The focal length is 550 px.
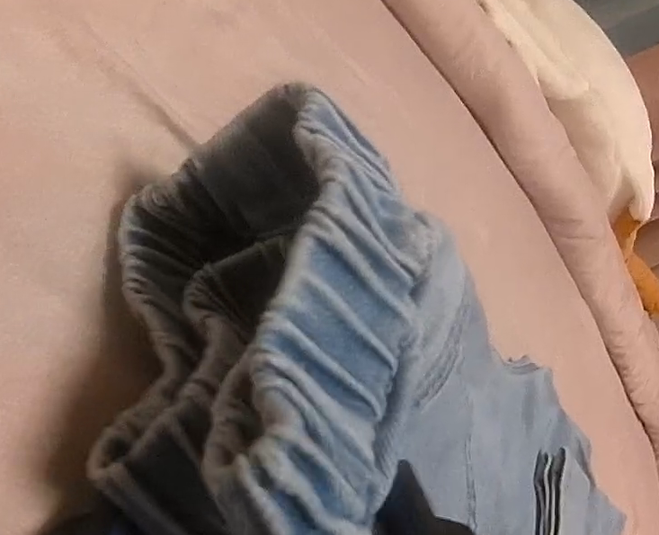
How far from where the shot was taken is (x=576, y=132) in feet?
2.411

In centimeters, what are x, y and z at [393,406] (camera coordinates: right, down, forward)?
(1.1, 2.4, 9.4)

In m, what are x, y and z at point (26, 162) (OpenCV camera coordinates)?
(-0.072, -0.027, 0.117)

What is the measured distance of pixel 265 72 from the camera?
23.2 centimetres

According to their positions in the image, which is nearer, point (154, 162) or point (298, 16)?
point (154, 162)

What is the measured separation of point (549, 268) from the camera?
1.854ft

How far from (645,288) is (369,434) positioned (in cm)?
98.5

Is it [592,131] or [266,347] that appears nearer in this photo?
[266,347]

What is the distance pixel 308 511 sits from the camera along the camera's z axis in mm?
73

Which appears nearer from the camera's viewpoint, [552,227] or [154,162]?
[154,162]

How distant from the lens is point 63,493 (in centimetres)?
9.3

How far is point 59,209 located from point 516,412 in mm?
225

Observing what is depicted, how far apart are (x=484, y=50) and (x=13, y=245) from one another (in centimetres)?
50.9

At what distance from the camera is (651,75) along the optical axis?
128.4cm

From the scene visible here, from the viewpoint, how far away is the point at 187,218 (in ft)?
0.416

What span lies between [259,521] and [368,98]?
11.32 inches

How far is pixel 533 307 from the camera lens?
441mm

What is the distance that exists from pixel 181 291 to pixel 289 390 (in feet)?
0.177

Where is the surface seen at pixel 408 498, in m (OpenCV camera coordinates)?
(0.015, 0.042, 0.095)

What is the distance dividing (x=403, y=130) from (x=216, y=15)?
160 mm

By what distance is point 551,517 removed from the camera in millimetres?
258

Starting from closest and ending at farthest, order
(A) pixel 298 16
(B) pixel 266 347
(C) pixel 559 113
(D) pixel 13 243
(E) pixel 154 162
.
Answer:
(B) pixel 266 347 < (D) pixel 13 243 < (E) pixel 154 162 < (A) pixel 298 16 < (C) pixel 559 113

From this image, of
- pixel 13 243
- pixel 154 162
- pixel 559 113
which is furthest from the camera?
pixel 559 113
